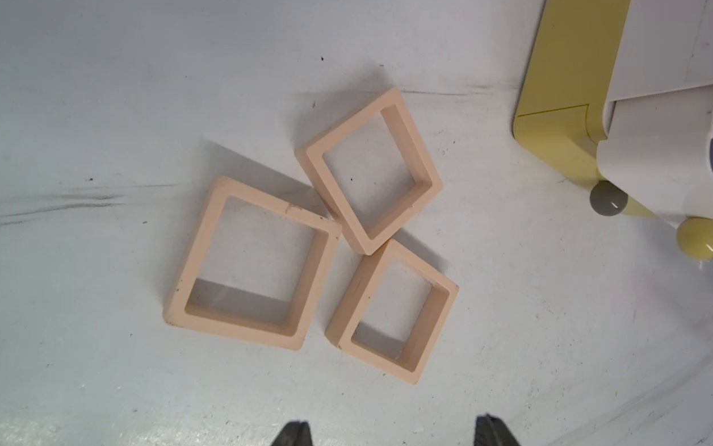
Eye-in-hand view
Estimate the true distance between the surface at 116,370 and the surface at 462,392.
The distance separating the surface at 116,370 and the surface at 462,392 is roughly 24.3 cm.
the surface at 338,291 or the surface at 512,13 nearer to camera
Measured from the camera, the closer of the surface at 338,291 and the surface at 512,13 is the surface at 338,291.
Guess how far the surface at 15,403 is from the lens.
The surface at 15,403 has a depth from the camera of 17.4 cm.
I'm trying to tell which is farther from the camera, the surface at 462,392 or the surface at 243,300.
Of the two, the surface at 462,392 and the surface at 243,300, the farther is the surface at 462,392.
